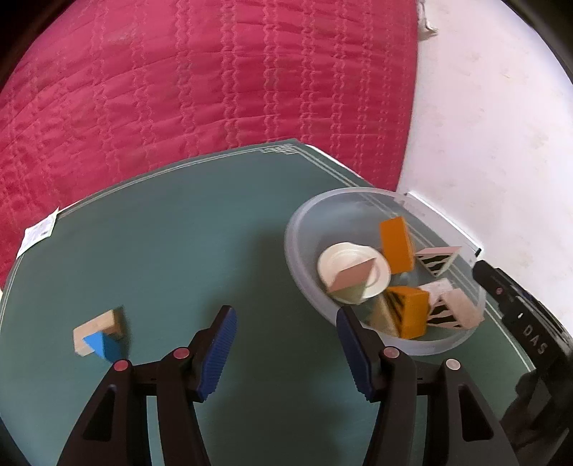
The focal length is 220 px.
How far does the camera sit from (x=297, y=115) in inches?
19.49

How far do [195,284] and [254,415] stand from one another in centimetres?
13.2

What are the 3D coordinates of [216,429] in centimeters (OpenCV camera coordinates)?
(-5.0, 12.4, 11.0)

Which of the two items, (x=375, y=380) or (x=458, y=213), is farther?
(x=458, y=213)

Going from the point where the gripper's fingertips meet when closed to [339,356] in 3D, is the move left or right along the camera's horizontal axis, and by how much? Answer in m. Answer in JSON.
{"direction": "right", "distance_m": 0.041}

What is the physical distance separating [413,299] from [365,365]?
118 mm

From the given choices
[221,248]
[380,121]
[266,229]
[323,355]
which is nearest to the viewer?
[323,355]

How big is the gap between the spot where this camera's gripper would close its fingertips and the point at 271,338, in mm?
52

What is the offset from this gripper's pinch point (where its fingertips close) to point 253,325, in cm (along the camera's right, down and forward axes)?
(-2.8, 2.6, 4.4)

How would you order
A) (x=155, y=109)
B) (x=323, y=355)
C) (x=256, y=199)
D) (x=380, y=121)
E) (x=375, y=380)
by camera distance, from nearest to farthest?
(x=375, y=380)
(x=323, y=355)
(x=256, y=199)
(x=155, y=109)
(x=380, y=121)

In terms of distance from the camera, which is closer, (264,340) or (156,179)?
(264,340)

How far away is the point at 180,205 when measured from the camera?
29.9cm

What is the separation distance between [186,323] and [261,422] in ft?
0.342

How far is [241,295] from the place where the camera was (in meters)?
0.196

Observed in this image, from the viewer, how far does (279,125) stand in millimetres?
495

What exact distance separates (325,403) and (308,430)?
0.024 m

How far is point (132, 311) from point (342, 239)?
24.1cm

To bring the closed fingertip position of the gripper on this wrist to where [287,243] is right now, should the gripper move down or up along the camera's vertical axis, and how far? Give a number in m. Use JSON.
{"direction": "up", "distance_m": 0.042}

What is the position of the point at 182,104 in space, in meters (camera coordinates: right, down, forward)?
(-0.229, -0.322, 0.362)

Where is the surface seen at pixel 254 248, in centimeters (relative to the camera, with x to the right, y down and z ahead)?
(-3.7, -0.3, 24.0)

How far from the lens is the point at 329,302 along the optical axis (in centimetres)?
15.3

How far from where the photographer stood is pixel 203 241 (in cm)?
24.6

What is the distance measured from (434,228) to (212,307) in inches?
11.30

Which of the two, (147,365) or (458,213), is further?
(458,213)

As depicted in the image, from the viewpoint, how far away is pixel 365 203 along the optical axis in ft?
0.915

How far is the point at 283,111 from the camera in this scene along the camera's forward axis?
47.5 centimetres

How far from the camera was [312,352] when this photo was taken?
6.25 inches
